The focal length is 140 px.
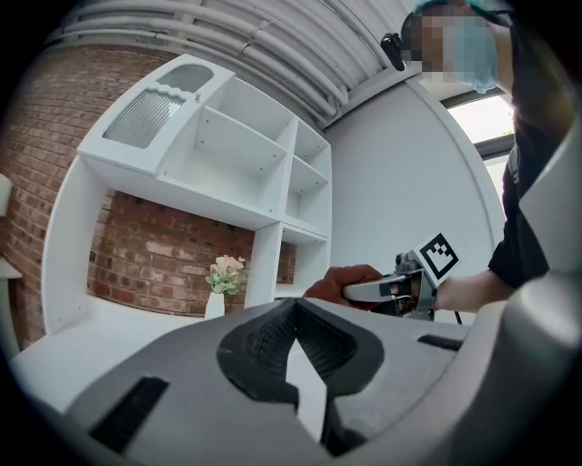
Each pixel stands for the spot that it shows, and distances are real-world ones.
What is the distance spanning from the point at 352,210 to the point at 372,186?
233 millimetres

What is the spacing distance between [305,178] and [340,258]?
0.607 metres

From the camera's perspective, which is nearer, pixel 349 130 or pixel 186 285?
pixel 186 285

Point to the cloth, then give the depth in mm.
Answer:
(342,280), 214 mm

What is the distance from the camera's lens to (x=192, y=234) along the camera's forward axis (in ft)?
1.793

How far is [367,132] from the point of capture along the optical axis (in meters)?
0.992

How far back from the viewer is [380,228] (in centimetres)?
78.8

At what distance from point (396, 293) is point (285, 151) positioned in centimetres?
62.3

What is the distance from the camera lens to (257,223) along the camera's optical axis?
54.2 cm

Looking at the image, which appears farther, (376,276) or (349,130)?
(349,130)

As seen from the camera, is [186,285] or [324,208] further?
[324,208]

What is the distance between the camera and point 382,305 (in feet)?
0.663

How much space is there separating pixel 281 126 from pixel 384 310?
95.1 centimetres

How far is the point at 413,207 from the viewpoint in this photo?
0.650m

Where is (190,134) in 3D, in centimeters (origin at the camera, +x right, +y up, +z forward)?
(-37.7, 36.0, 37.9)

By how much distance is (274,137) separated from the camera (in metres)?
0.786

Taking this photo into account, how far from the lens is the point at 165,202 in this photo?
16.07 inches

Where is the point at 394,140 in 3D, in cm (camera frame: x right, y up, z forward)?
(77.6, 68.9, 79.2)
